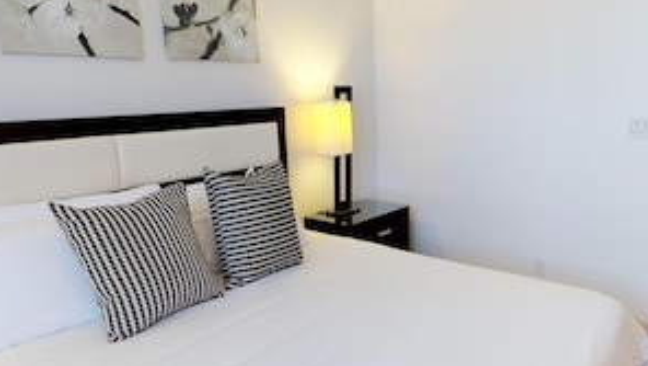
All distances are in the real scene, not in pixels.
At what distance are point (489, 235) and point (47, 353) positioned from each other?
2.49 metres

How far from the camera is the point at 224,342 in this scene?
1.73 meters

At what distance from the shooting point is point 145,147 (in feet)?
8.15

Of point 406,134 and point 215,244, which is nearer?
point 215,244

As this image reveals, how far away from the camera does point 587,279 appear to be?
117 inches

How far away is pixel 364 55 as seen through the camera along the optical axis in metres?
3.69

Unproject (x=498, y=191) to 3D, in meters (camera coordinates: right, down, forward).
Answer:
(1.08, 0.06, 3.31)

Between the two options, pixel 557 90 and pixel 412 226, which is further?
pixel 412 226

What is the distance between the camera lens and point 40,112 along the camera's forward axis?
2.30 m

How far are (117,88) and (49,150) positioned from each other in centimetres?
44

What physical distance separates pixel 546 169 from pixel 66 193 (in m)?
2.37

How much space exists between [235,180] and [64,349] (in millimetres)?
892

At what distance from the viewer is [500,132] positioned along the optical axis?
3255mm

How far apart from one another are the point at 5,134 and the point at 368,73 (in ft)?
7.19

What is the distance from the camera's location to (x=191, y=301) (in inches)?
77.9

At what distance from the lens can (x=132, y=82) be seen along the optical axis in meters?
2.57

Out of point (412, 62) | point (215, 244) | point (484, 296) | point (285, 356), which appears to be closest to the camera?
point (285, 356)

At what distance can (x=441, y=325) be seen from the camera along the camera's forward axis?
1750mm

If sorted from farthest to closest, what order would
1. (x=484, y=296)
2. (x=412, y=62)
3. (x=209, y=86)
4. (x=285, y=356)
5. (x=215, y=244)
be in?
(x=412, y=62) → (x=209, y=86) → (x=215, y=244) → (x=484, y=296) → (x=285, y=356)

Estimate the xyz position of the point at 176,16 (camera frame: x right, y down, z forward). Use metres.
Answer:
(-0.62, -0.71, 2.68)

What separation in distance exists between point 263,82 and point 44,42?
3.51 feet

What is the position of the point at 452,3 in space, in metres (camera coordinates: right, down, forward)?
(0.78, -1.04, 3.35)

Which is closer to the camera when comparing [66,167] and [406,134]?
[66,167]
